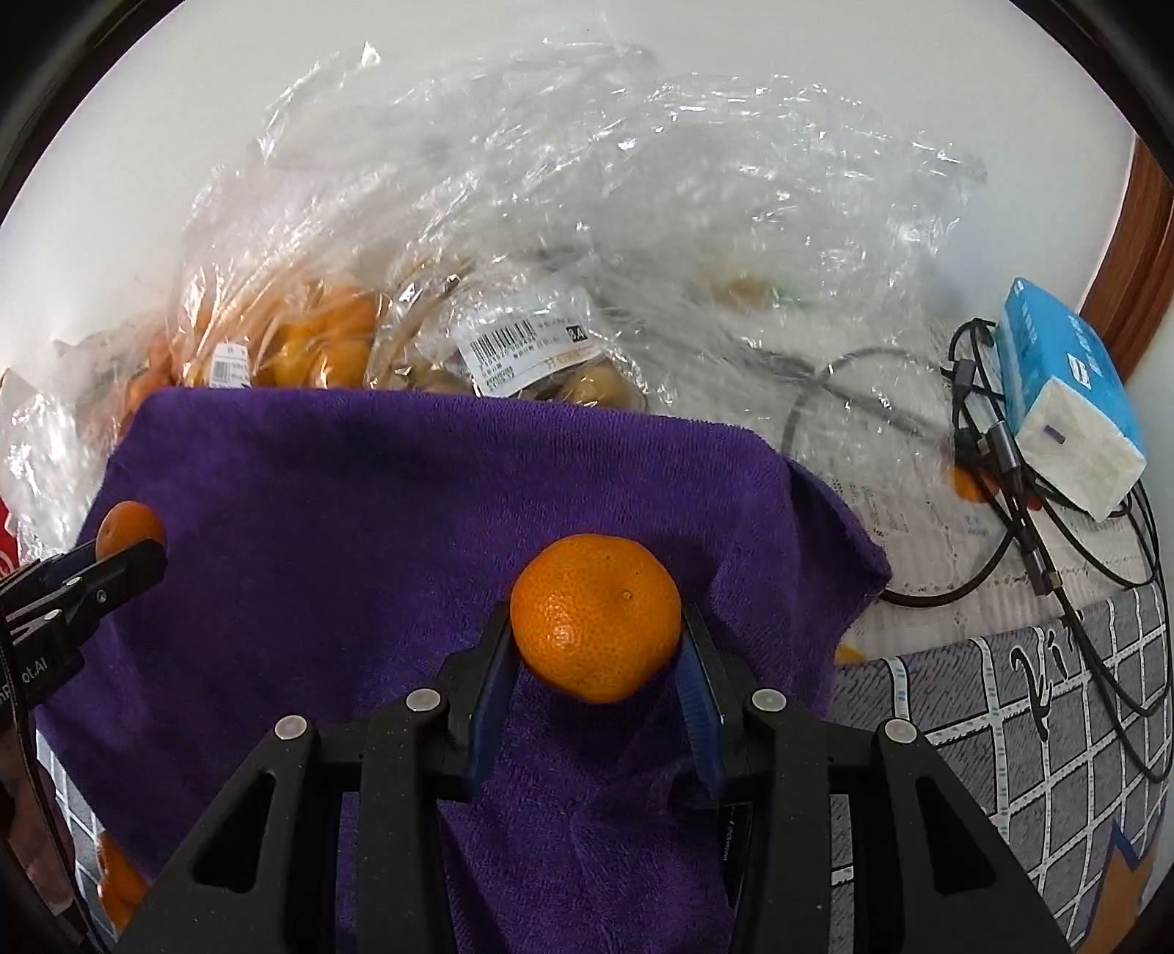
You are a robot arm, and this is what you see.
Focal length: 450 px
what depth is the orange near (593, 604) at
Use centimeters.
Around 9 centimeters.
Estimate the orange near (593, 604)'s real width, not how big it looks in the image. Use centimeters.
Around 4 centimeters.
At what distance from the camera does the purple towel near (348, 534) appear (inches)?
Around 6 inches.
